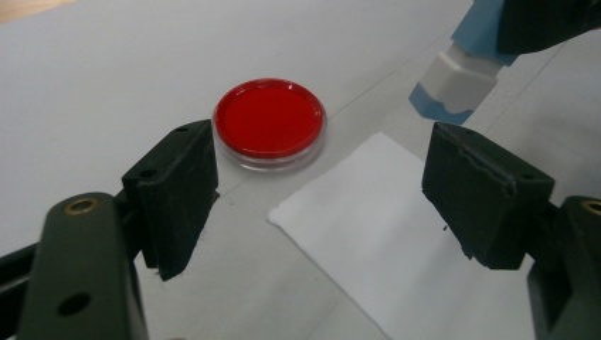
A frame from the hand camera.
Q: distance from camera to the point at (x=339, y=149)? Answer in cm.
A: 21.9cm, roughly.
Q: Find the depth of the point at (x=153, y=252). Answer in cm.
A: 7.6cm, roughly.
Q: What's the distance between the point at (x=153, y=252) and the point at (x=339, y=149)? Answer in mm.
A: About 161mm apart.
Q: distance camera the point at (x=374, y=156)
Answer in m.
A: Around 0.216m.
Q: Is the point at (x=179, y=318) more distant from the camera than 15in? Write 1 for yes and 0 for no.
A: 0
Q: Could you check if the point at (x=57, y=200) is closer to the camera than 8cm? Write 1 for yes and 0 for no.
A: 0
